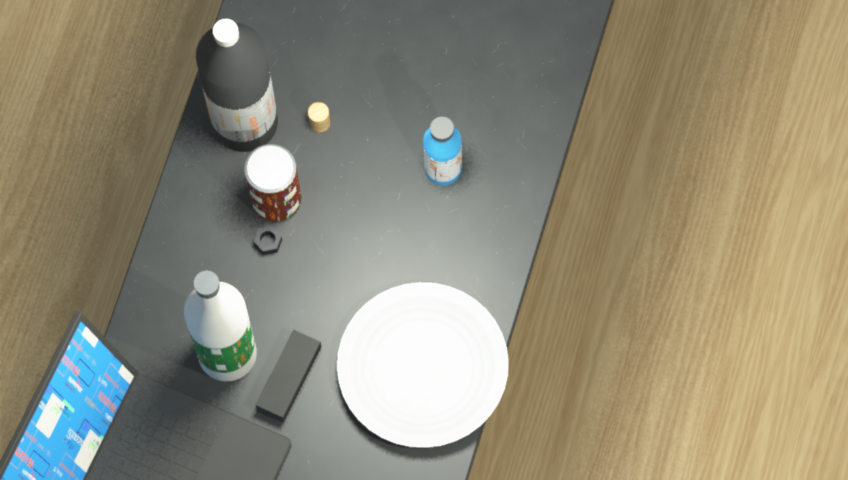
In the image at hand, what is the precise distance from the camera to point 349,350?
3.607 m

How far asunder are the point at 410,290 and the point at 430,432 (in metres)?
0.190

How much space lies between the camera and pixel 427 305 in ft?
11.912

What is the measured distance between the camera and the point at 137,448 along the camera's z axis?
3.576 meters

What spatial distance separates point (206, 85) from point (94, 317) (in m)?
0.969

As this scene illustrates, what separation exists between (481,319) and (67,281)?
1033 millimetres

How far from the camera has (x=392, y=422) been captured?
358.1cm

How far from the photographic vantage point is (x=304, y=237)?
3.675 meters

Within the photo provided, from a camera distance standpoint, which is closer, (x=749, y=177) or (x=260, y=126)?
(x=260, y=126)

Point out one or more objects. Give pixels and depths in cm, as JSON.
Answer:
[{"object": "block", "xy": [288, 375], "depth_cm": 359.1}, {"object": "nut", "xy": [263, 233], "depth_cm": 366.5}]

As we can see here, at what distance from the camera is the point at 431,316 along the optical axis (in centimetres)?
363.1

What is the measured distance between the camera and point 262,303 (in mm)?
3647

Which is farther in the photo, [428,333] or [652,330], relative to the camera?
[652,330]

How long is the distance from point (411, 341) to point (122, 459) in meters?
0.400

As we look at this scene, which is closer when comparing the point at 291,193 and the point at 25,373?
the point at 291,193

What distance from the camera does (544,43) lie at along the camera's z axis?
3.756m

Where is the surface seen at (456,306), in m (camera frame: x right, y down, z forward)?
(0.042, 0.086, 3.626)

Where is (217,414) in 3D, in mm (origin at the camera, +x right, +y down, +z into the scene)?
(-264, 223, 3589)
